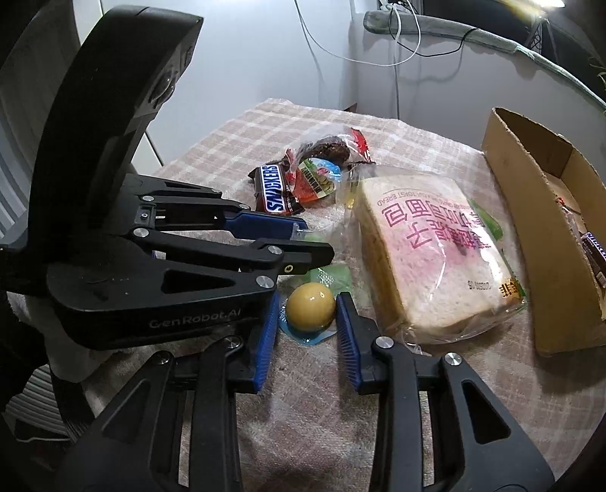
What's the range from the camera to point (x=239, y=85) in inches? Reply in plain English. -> The z-distance from the camera to point (x=239, y=85) is 12.6 inches.
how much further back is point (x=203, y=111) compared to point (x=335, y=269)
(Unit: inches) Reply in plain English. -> How much farther point (x=203, y=111) is than point (x=335, y=269) from the camera: 6.2 inches.
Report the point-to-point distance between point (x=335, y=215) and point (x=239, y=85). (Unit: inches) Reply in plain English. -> The segment joining point (x=335, y=215) and point (x=239, y=85) has a length of 12.4 inches.
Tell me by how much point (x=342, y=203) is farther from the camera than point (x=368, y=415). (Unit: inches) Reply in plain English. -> Relative to point (x=368, y=415), point (x=342, y=203) is further back by 3.7 inches.
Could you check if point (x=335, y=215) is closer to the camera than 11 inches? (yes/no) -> yes
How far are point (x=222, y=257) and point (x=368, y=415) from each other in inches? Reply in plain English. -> Measured in 3D, the distance from point (x=222, y=257) to point (x=368, y=415) is 3.9 inches.
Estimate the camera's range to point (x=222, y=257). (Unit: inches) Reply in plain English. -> Seen from the camera, point (x=222, y=257) lies at a depth of 3.4 inches.
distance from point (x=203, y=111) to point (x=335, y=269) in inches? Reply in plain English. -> The segment joining point (x=203, y=111) and point (x=335, y=269) has a length of 12.5 inches.
